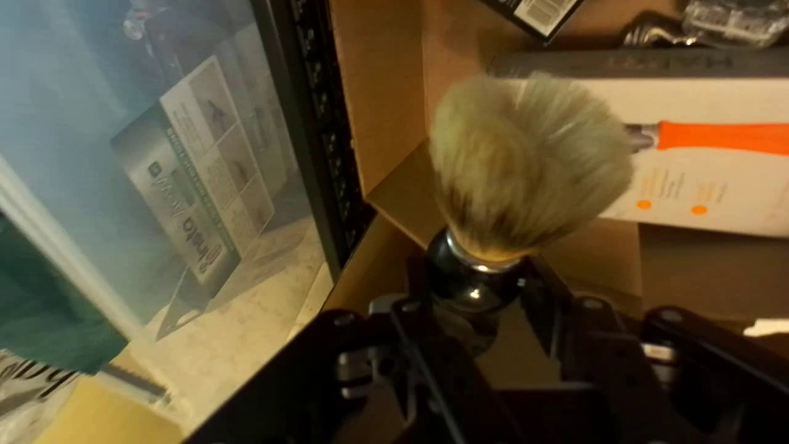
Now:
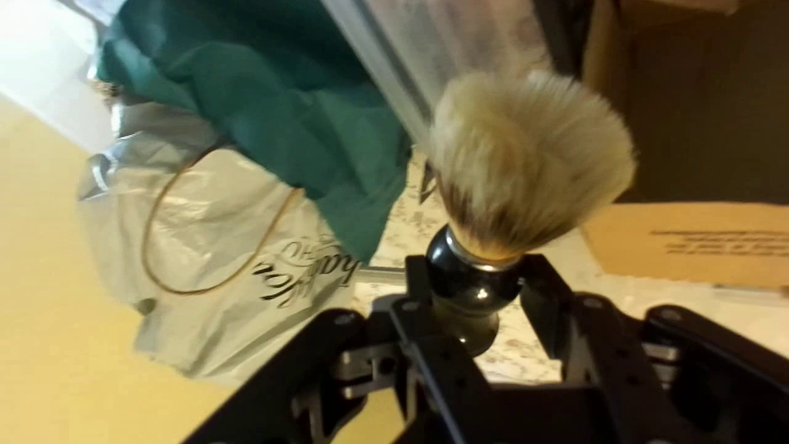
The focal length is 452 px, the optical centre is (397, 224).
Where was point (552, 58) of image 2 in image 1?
[322, 250]
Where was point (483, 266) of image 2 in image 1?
moved
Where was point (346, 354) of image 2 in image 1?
on the gripper
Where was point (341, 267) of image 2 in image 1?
[45, 378]
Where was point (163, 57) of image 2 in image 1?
out of view
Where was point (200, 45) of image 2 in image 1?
out of view
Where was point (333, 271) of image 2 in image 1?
[32, 380]
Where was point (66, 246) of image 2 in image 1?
out of view
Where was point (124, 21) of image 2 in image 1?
out of view
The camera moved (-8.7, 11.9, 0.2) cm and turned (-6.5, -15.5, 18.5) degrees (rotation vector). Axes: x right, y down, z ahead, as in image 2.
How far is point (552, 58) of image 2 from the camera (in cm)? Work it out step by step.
In image 1: (322, 250)
Lens distortion: small
Corrected for the turn = (322, 250) rotated by (6.5, 15.5, -18.5) degrees = (447, 202)
Disparity in y = 202 - 58 = 144 px
Pixels from centre = 202 - 224 = -22 px
Depth = (focal length · move down - pixels from centre · move ahead) / disparity = (452 · 11.9 - (-22) · 0.2) / 144 = (5378.8 - (-4.4)) / 144 = 5383.2 / 144 = 37.4 cm
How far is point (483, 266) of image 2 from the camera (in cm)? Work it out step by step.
In image 1: it moved, so can't triangulate
Depth ≈ 14.7 cm
